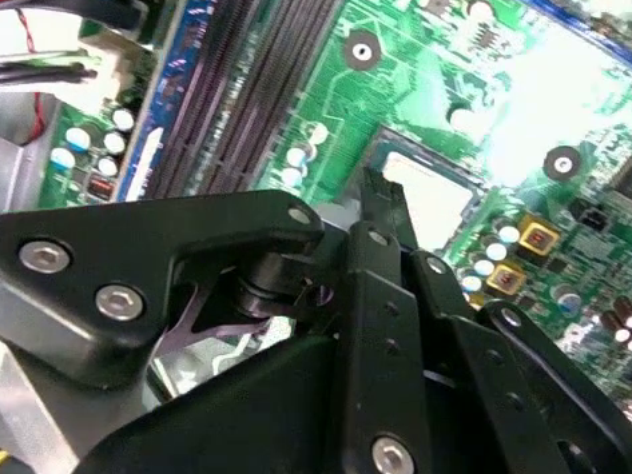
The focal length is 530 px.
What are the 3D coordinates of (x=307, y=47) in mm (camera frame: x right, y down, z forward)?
(-2, -58, 162)

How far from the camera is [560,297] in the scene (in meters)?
0.190

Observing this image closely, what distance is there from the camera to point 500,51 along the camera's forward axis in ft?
0.520

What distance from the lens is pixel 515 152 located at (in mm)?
171

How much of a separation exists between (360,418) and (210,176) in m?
0.128

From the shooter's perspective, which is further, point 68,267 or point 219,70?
point 219,70

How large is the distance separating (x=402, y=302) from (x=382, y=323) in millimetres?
10

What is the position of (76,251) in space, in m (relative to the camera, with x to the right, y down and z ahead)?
(-0.034, 0.002, 0.076)

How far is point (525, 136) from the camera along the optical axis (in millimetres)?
169

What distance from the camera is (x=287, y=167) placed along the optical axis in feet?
0.588

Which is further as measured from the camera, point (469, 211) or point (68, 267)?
point (469, 211)

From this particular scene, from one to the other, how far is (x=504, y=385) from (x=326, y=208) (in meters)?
0.065

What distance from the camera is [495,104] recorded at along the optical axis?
0.165m

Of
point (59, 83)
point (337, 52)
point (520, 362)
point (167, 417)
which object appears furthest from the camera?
point (337, 52)

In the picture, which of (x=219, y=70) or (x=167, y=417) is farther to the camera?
(x=219, y=70)

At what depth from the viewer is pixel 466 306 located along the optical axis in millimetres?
116

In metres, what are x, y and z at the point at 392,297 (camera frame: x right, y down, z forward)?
(0.014, 0.011, 0.095)

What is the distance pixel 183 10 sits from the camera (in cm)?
13.0

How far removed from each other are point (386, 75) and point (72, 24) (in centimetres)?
9.8

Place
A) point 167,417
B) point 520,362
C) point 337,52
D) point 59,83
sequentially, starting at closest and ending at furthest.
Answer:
1. point 167,417
2. point 520,362
3. point 59,83
4. point 337,52

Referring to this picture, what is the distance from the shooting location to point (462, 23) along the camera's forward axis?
15.6 cm

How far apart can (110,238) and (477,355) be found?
2.51 inches

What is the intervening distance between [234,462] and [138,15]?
124 millimetres
